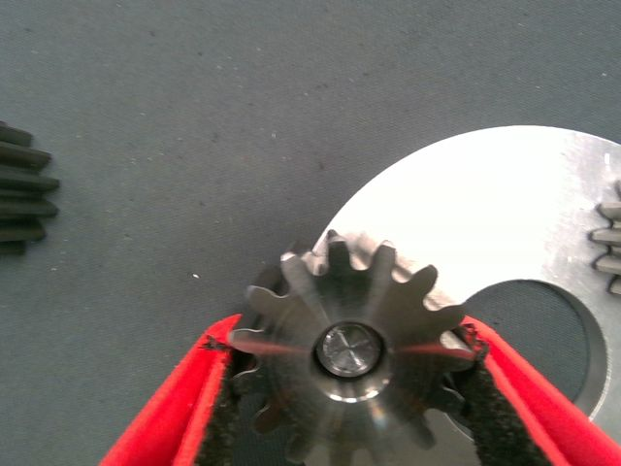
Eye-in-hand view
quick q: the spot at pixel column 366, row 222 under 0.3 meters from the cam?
yep
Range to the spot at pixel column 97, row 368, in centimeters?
approximately 11.6 centimeters
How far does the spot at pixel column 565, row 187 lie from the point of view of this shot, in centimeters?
approximately 10.7 centimeters
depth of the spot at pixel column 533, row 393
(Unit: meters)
approximately 0.069 meters
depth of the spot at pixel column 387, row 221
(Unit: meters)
approximately 0.107 meters
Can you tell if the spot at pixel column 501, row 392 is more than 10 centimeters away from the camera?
nope
